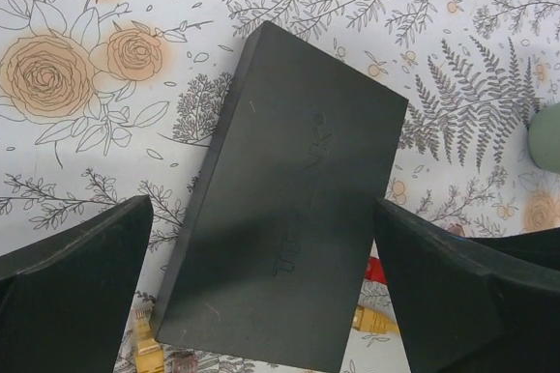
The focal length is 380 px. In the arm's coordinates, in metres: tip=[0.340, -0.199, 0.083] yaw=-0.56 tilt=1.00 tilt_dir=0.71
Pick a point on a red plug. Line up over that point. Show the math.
Red plug: pixel (373, 273)
Going straight down, the gripper lands at: (234, 203)
Error right in the image ≈ 0.088 m
Error up in the image ≈ -0.043 m
Image right, in the arm's axes = (cos(yaw), sin(yaw)) = (cos(-0.56), sin(-0.56)) = (0.847, -0.531)
Image up, in the arm's axes = (-sin(yaw), cos(yaw)) = (0.531, 0.847)
Move = error right × image right + error up × image up = 0.088 × (0.847, -0.531) + (-0.043) × (0.531, 0.847) = (0.052, -0.083) m
New position = tip + move = (0.340, -0.199) + (0.052, -0.083) = (0.392, -0.282) m
Length of the move = √(0.052² + (-0.083)²) = 0.098 m
Lined up to begin with (within 0.02 m)? 0.098 ≥ 0.02, so no
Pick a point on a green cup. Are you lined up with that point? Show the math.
Green cup: pixel (554, 134)
Going straight down, the gripper lands at: (234, 203)
Error right in the image ≈ 0.254 m
Error up in the image ≈ 0.047 m
Image right, in the arm's axes = (cos(yaw), sin(yaw)) = (cos(-0.56), sin(-0.56)) = (0.847, -0.531)
Image up, in the arm's axes = (-sin(yaw), cos(yaw)) = (0.531, 0.847)
Move = error right × image right + error up × image up = 0.254 × (0.847, -0.531) + 0.047 × (0.531, 0.847) = (0.240, -0.095) m
New position = tip + move = (0.340, -0.199) + (0.240, -0.095) = (0.580, -0.294) m
Length of the move = √(0.240² + (-0.095)²) = 0.258 m
Lined up (within 0.02 m)? 0.258 ≥ 0.02, so no
